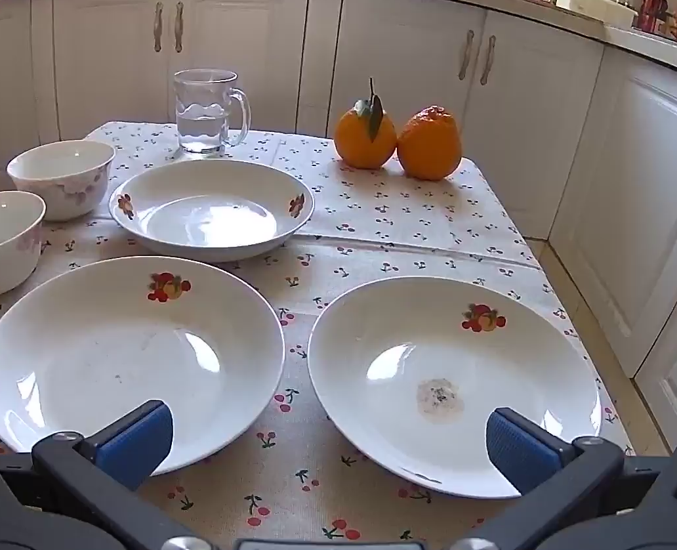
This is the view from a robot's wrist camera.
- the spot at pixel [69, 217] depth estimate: 40 cm
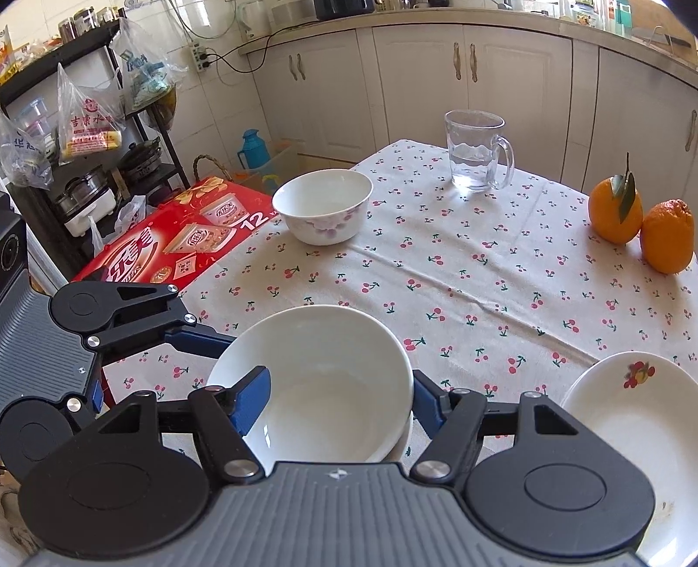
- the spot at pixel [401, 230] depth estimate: 35 cm
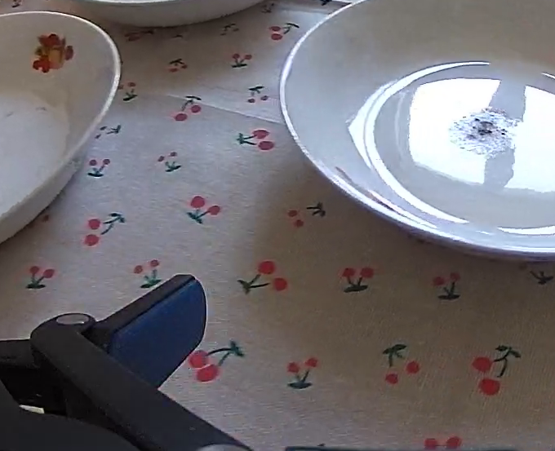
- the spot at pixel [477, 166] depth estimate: 22 cm
